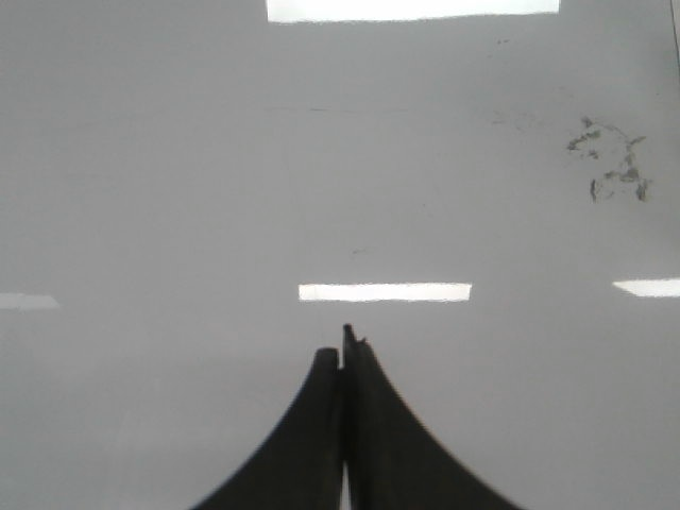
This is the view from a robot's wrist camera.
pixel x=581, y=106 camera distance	0.350 metres
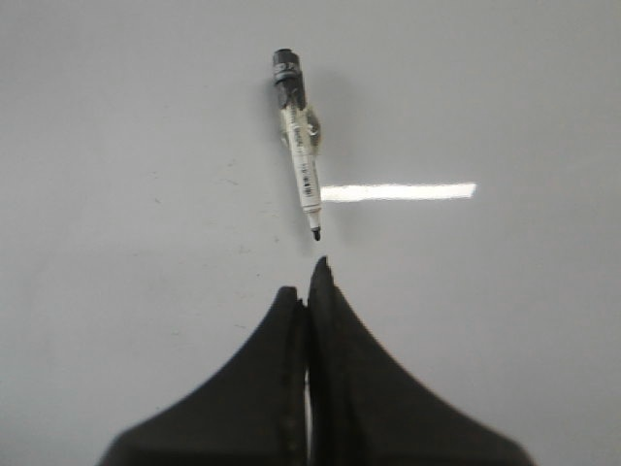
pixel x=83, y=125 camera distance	0.348 metres
